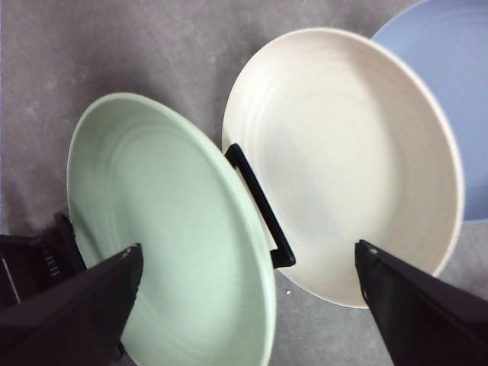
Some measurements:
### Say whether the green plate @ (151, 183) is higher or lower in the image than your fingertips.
Higher

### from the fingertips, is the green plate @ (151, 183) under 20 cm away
Yes

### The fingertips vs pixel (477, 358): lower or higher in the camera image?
Higher

